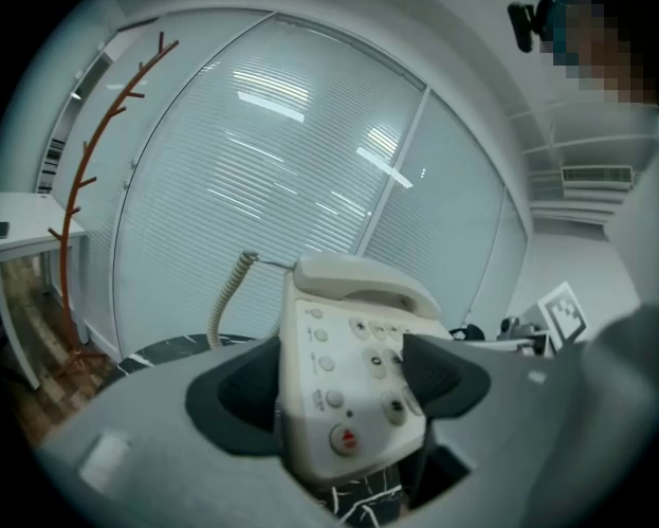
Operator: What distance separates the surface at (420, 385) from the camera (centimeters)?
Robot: Around 6.6 cm.
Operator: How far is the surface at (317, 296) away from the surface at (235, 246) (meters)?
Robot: Straight line: 0.598 m.
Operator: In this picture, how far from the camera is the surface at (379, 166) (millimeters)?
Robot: I'd say 664 mm.
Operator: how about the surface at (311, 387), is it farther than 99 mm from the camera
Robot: no
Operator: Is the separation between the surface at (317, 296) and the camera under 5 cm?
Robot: no
